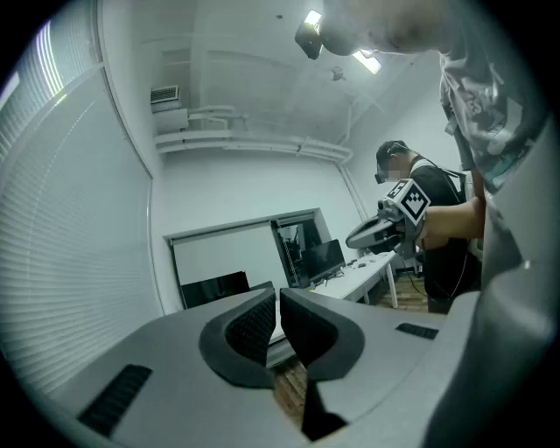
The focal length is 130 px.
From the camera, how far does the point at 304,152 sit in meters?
2.188

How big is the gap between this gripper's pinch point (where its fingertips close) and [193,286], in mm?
1291

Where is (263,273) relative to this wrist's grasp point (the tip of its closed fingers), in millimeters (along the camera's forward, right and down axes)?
(1465, -212, 563)

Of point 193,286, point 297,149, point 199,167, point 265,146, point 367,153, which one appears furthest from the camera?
point 367,153

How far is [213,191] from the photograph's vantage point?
1.554 metres

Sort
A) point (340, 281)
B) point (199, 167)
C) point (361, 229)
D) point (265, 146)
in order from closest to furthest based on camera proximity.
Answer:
1. point (361, 229)
2. point (340, 281)
3. point (199, 167)
4. point (265, 146)

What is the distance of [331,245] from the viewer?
1.586 metres

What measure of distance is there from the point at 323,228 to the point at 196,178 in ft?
6.624

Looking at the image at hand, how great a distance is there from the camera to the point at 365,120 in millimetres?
2167

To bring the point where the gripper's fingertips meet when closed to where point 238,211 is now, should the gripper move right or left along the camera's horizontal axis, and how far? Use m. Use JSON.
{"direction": "left", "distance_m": 0.525}

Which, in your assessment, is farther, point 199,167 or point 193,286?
point 199,167

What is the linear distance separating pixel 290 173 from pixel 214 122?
1.367m

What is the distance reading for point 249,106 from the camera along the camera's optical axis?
1674 mm

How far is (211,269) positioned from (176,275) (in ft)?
1.492

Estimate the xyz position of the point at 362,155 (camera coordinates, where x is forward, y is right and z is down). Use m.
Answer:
(2.458, 1.838, -1.538)

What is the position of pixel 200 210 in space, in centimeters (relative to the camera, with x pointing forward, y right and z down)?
(141.3, -93.6, -16.2)

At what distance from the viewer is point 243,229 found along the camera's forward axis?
1679 millimetres

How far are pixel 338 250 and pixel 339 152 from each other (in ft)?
7.167

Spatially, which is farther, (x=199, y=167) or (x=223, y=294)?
(x=199, y=167)

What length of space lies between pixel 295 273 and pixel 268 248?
52.7 cm

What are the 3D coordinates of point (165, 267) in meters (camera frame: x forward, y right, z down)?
(1.078, -1.188, 0.450)

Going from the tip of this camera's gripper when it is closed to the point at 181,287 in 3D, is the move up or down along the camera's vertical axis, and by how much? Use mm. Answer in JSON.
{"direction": "down", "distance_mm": 518}

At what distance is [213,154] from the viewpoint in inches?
68.74

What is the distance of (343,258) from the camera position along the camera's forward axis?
1597 millimetres

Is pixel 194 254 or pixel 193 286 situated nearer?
pixel 193 286

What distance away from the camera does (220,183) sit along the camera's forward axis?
1.627m

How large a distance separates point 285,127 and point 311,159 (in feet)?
2.722
